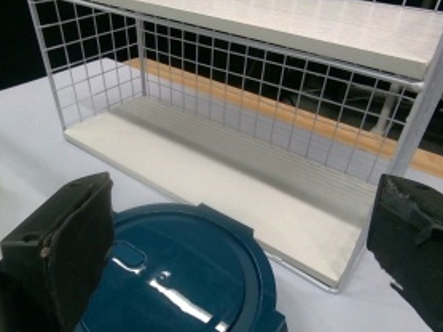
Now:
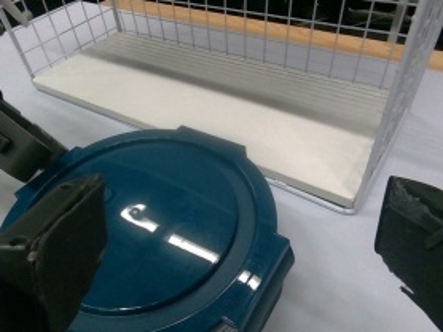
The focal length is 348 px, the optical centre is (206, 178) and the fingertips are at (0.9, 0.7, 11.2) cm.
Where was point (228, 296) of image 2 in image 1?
out of view
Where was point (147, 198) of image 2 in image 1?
[172, 266]
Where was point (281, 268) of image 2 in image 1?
out of view
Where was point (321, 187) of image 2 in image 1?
[311, 267]
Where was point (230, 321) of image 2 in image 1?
out of view
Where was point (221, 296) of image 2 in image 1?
out of view
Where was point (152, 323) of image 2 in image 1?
out of view
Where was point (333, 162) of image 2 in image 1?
[323, 244]
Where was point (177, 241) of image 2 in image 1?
[192, 310]
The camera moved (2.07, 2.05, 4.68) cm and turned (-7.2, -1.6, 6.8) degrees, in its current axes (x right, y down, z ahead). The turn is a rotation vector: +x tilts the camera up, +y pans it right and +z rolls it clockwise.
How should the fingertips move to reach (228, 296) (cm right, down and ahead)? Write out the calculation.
Match in image 1: out of view, so can't triangulate
Estimated depth ≈ 14.7 cm
Right of the camera = (x - centre x) × depth / focal length = (228 - 206) × 14.7 / 348 = 0.9 cm
Down from the camera = (y - centre y) × depth / focal length = (296 - 178) × 14.7 / 348 = 5.0 cm
From the fingertips = (right, down, depth) - fingertips = (0.9, 5.0, 14.7) - (0.9, 0.7, 11.2) = (0.0, 4.3, 3.5) cm
Would closing now pinch that exact spot? no
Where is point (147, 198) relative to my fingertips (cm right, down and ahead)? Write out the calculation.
Match in image 1: (172, 266)
Lens distortion: small
With the camera's turn undone = (172, 266) rotated by (7.2, 1.6, -6.8) degrees = (190, 223)
Parallax in x = 190 - 147 = 43 px
Pixels from centre = 190 - 206 = -16 px
Depth = (focal length × move right - pixels from centre × move ahead) / parallax = (348 × 2.07 - (-16) × 4.68) / 43 = (720.36 - (-74.88)) / 43 = 795.24 / 43 = 18.5 cm
Right of the camera = (x - centre x) × depth / focal length = (147 - 206) × 18.5 / 348 = -3.1 cm
Down from the camera = (y - centre y) × depth / focal length = (198 - 178) × 18.5 / 348 = 1.1 cm
From the fingertips = (right, down, depth) - fingertips = (-3.1, 1.1, 18.5) - (0.9, 0.7, 11.2) = (-4.0, 0.4, 7.3) cm
Would closing now pinch that exact spot? no
